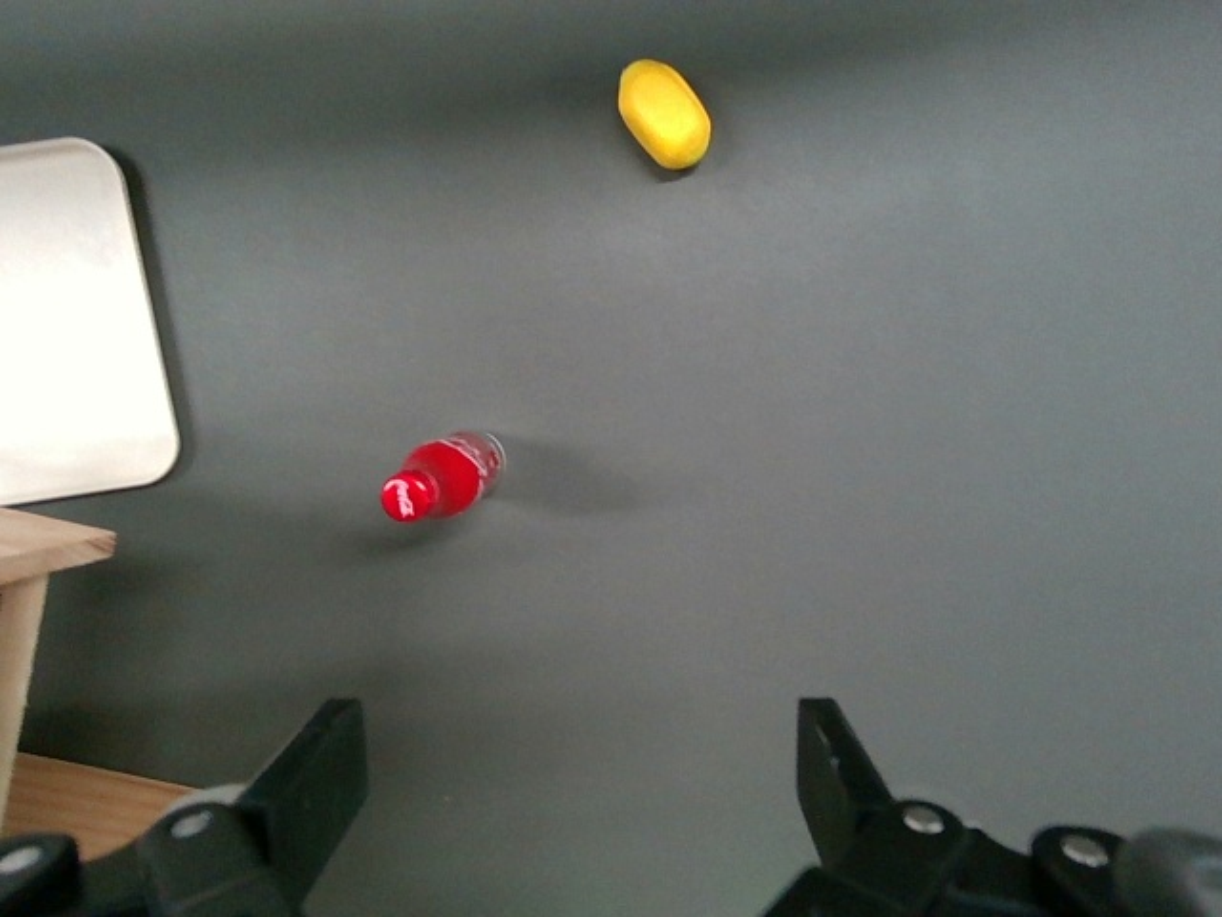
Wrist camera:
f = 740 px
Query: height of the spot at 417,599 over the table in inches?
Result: Its height is 0.0 inches.
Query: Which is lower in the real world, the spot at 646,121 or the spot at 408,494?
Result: It's the spot at 646,121.
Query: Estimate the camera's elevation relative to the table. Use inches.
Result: It's 23.4 inches up.
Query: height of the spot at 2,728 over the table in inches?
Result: Its height is 8.4 inches.
